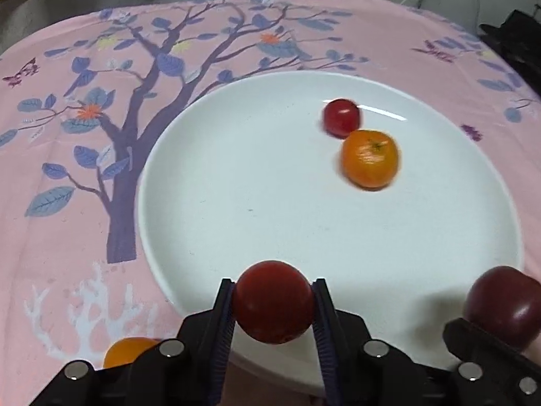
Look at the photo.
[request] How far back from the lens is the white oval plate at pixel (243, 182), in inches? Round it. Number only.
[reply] 9
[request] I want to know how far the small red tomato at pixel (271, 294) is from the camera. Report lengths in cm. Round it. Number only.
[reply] 11
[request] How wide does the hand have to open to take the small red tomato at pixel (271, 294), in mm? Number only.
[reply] 29
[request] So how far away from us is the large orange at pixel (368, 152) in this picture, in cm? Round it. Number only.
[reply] 20
